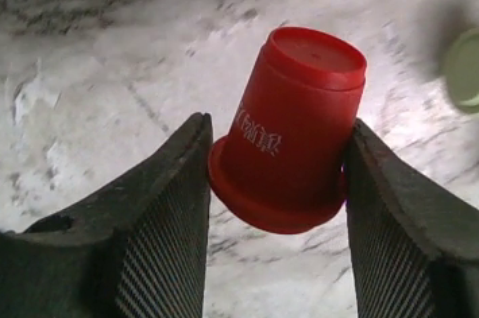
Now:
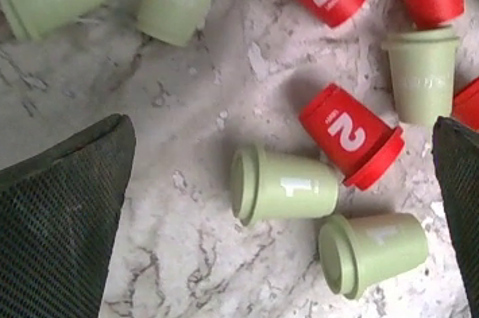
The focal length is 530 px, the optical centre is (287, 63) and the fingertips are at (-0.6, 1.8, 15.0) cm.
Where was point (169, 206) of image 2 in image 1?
[368, 60]
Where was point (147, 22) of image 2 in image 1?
out of view
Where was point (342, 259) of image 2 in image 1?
out of view
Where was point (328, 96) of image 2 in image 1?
out of view
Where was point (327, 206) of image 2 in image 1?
out of view
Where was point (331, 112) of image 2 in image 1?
out of view
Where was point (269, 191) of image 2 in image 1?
out of view
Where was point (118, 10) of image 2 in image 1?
out of view
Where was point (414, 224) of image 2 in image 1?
out of view
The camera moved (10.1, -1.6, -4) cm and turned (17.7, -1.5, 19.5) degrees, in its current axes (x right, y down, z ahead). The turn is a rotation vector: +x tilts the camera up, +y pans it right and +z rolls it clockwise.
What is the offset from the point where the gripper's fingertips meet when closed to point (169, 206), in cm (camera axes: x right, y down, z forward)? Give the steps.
Match in image 1: (368, 60)
Lens distortion: small
With the camera's turn undone = (368, 60) rotated by (-17.7, 1.5, -19.5) degrees = (408, 195)
Disparity in x = 408 − 169 = 239 px
Pixels from centre = 408 − 287 = 121 px
Depth = (focal length × move right − pixels from centre × move ahead) / disparity = (530 × 10.1 − 121 × (-4)) / 239 = (5353 − (-484)) / 239 = 5837 / 239 = 24.4 cm
Right of the camera = (x − centre x) × depth / focal length = (169 − 287) × 24.4 / 530 = -5.4 cm
Down from the camera = (y − centre y) × depth / focal length = (206 − 63) × 24.4 / 530 = 6.6 cm
From the fingertips = (right, down, depth) − fingertips = (-5.4, 6.6, 24.4) − (-0.6, 1.8, 15.0) = (-4.8, 4.8, 9.4) cm
Between the fingers? no
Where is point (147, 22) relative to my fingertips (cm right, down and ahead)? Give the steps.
Match in image 1: out of view, so can't triangulate
Depth by eye ≈ 22.6 cm
Right of the camera = (x − centre x) × depth / focal length = (147 − 287) × 22.6 / 530 = -6.0 cm
Down from the camera = (y − centre y) × depth / focal length = (22 − 63) × 22.6 / 530 = -1.7 cm
From the fingertips = (right, down, depth) − fingertips = (-6.0, -1.7, 22.6) − (-0.6, 1.8, 15.0) = (-5.4, -3.5, 7.6) cm
Between the fingers? no
